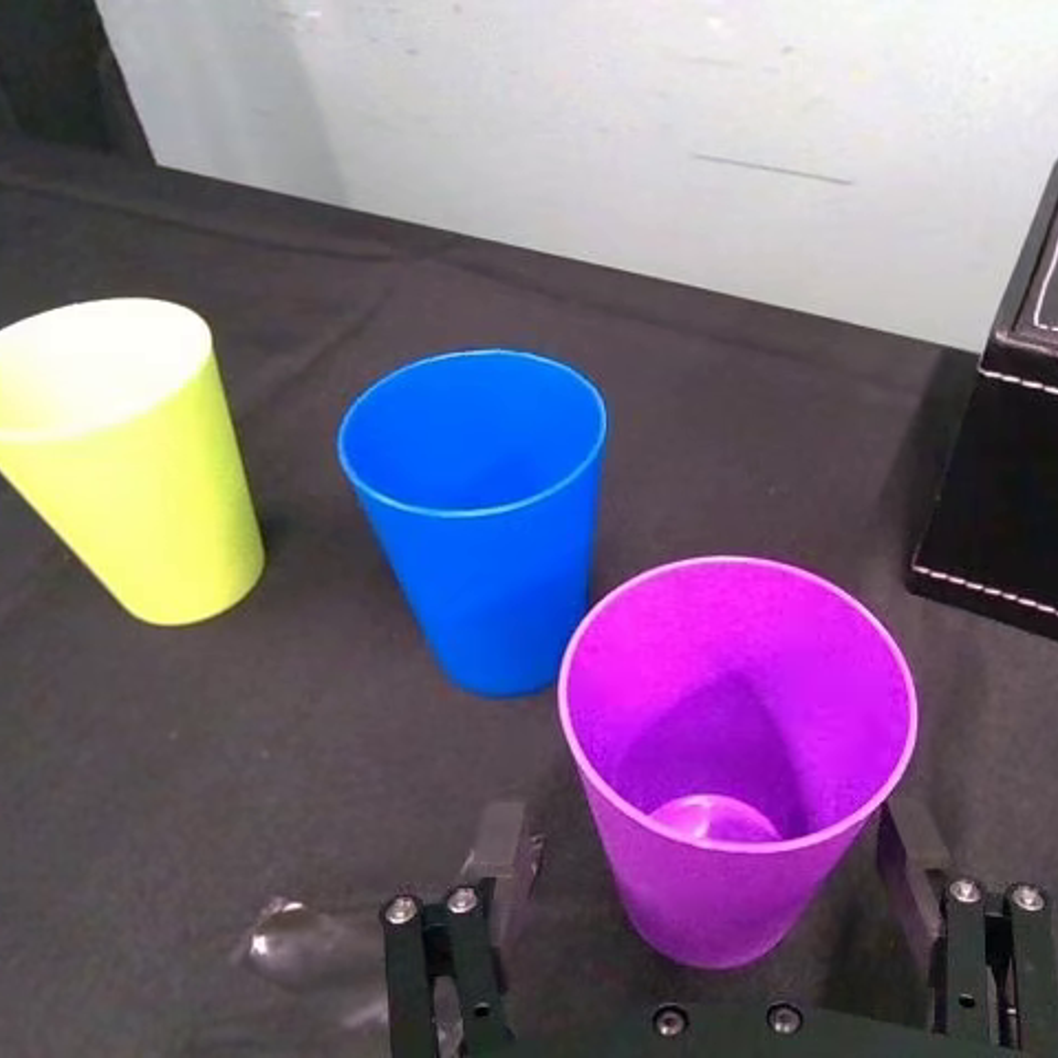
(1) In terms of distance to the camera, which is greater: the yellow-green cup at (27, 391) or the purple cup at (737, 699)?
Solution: yellow-green cup
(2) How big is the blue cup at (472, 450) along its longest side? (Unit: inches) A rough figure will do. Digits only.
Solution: 4
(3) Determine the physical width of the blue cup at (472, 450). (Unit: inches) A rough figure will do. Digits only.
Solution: 2
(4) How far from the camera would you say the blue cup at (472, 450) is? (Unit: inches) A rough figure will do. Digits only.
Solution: 10
